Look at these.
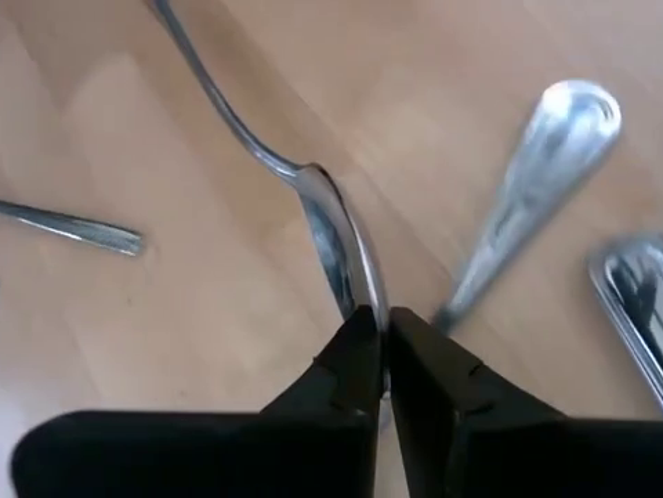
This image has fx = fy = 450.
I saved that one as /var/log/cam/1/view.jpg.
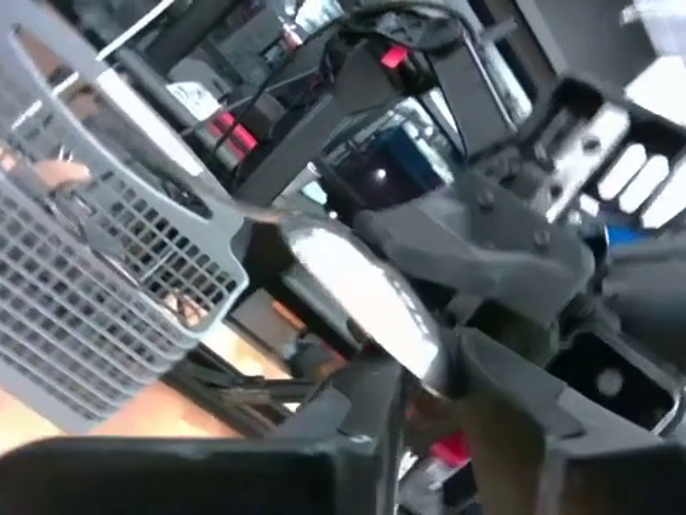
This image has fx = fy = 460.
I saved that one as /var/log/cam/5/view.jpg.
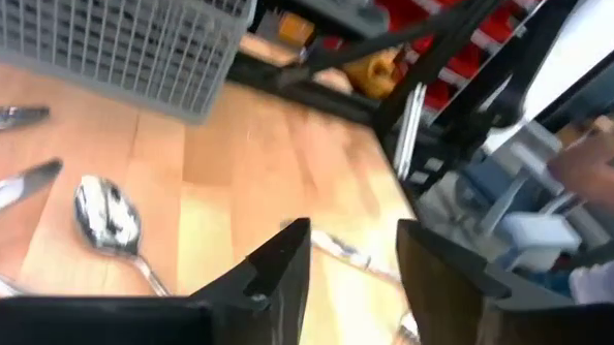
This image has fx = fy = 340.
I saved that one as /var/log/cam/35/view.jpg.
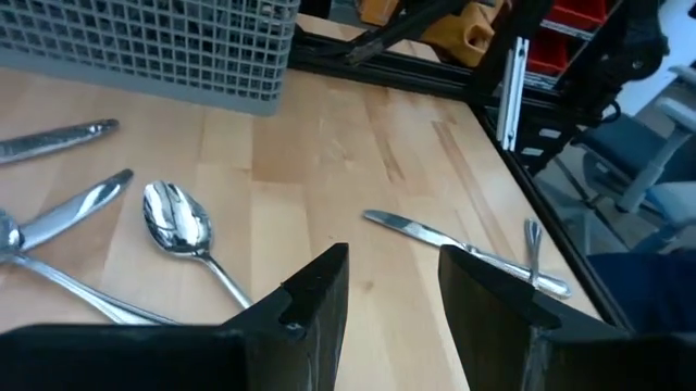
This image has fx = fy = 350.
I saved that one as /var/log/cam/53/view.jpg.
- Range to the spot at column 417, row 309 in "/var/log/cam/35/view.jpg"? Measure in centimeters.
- 8.6 centimetres
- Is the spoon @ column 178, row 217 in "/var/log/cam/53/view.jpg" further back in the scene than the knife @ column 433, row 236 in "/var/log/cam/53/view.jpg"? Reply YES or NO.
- NO
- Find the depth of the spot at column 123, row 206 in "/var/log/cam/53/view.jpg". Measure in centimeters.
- 25.6 centimetres
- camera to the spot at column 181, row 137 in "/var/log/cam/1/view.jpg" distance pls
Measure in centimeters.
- 18.3 centimetres
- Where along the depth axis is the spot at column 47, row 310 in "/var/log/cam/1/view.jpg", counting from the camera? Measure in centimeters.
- 20.3 centimetres
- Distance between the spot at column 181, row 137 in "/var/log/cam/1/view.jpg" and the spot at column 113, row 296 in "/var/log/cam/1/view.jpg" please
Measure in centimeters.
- 7.2 centimetres
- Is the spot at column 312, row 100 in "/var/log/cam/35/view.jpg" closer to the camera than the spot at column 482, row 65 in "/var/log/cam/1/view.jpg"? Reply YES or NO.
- NO
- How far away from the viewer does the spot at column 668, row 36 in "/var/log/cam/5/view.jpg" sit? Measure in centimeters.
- 287.4 centimetres
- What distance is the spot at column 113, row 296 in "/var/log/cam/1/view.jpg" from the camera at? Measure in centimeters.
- 18.7 centimetres
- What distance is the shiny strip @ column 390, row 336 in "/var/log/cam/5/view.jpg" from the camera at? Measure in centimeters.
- 9.1 centimetres
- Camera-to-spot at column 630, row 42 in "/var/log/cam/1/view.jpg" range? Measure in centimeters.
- 12.1 centimetres
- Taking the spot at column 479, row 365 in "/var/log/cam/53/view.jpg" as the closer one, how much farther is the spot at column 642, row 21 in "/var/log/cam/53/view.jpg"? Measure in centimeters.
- 45.1 centimetres
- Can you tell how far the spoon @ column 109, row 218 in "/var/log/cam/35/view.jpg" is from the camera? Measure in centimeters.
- 23.9 centimetres
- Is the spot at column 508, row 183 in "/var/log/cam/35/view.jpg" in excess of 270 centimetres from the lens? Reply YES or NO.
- NO
